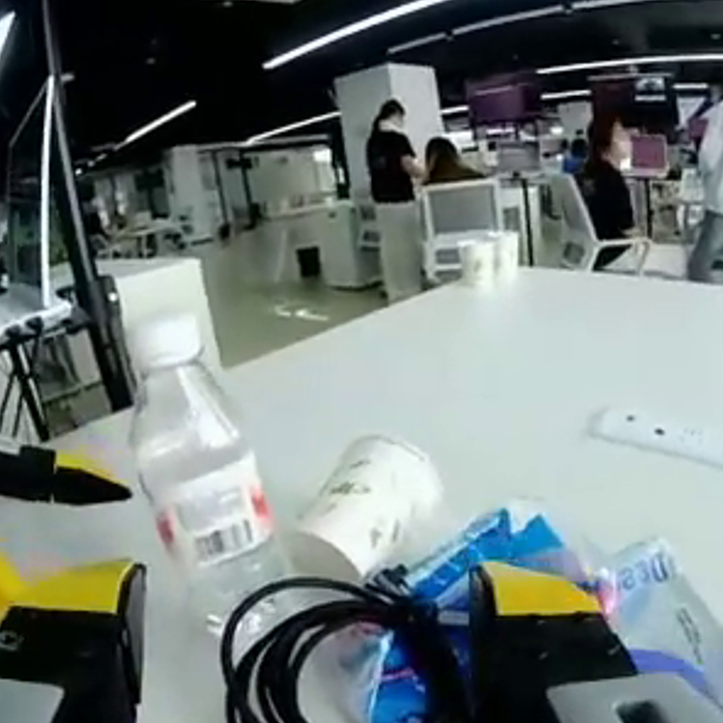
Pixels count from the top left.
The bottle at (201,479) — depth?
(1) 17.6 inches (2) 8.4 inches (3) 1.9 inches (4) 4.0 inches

(2)

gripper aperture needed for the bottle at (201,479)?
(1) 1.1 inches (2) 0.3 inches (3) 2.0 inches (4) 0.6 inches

(3)

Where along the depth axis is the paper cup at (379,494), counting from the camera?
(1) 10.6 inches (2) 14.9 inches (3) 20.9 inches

(1)

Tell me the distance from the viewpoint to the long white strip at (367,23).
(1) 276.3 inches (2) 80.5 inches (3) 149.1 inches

(3)

